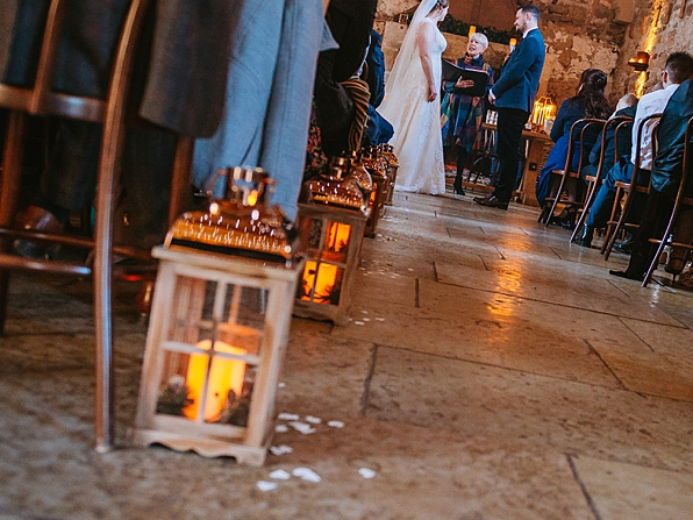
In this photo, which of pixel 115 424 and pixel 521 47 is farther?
pixel 521 47

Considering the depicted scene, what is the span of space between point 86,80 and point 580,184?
252 inches

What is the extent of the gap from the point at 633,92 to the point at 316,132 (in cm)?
957

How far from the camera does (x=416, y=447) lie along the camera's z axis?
1.35 metres

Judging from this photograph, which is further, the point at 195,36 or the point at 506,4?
the point at 506,4

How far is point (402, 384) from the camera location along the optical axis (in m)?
1.71

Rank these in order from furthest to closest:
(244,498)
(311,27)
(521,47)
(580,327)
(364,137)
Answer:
(521,47) → (364,137) → (580,327) → (311,27) → (244,498)

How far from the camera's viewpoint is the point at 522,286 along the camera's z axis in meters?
3.34

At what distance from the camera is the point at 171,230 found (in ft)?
3.96

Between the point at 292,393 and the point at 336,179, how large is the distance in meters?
0.82

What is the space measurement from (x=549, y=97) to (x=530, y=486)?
11.5 metres

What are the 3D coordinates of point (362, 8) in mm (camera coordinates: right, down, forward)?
(53, -829, 2794)

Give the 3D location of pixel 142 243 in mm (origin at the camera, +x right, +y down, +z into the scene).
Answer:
(-467, -39, 2045)

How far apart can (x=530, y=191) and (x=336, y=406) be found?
26.2ft

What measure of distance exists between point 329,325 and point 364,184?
1.75ft

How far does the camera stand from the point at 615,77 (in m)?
12.2

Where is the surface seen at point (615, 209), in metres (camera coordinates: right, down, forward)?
(1.79, -0.33, 5.51)

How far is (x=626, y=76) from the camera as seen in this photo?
11.9 meters

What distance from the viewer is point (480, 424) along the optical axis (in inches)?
60.1

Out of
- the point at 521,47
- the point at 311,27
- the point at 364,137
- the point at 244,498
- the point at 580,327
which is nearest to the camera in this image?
the point at 244,498

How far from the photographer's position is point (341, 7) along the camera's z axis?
9.04ft

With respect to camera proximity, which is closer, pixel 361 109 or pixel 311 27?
pixel 311 27

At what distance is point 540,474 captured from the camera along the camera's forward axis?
4.31ft
